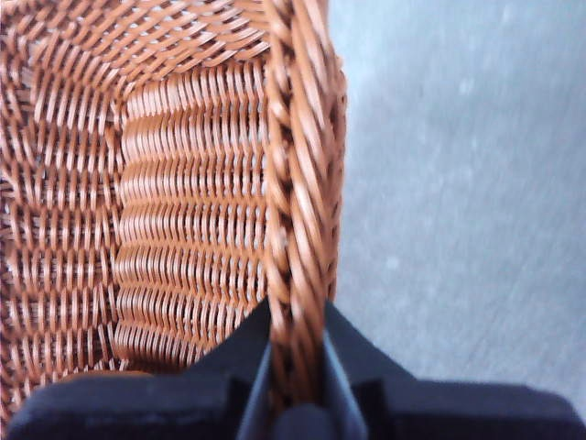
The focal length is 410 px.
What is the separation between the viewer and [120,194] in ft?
0.804

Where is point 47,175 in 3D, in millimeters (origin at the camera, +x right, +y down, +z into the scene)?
(-140, -24, 229)

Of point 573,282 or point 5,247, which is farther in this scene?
point 573,282

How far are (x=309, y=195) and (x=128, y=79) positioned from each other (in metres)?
0.188

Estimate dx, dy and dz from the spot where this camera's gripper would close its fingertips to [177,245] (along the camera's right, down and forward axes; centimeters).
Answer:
(-6.4, -1.2, 8.2)

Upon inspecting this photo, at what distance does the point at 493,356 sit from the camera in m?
0.309

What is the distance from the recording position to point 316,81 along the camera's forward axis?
0.095 meters

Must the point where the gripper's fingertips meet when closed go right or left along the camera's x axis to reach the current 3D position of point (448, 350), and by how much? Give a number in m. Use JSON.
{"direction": "right", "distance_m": 0.115}

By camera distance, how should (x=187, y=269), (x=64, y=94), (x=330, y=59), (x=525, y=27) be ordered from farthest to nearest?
(x=525, y=27) > (x=64, y=94) > (x=187, y=269) > (x=330, y=59)

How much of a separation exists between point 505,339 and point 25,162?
33.5 centimetres

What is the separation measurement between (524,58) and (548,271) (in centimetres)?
19.3

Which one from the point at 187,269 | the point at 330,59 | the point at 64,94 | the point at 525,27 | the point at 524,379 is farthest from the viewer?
the point at 525,27

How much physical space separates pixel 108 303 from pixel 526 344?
0.286 metres

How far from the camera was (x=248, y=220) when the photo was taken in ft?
0.624

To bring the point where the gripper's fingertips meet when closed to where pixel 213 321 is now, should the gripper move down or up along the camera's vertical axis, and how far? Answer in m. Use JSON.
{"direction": "down", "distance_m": 0.023}

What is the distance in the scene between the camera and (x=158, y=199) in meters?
0.225

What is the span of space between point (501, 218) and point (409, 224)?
72mm

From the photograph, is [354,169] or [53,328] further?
[354,169]

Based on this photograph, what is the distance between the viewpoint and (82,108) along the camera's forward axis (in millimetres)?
237

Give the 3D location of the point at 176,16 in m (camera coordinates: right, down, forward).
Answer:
(-0.055, -0.090, 0.185)

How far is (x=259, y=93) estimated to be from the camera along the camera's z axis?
194 millimetres

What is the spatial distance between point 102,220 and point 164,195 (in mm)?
49

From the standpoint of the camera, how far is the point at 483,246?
13.18 inches

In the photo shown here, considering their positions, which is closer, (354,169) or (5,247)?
(5,247)

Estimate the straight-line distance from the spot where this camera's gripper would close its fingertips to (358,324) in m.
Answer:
0.235

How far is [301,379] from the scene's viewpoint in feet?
0.320

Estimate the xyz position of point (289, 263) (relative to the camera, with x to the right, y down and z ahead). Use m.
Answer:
(-0.002, 0.011, 0.097)
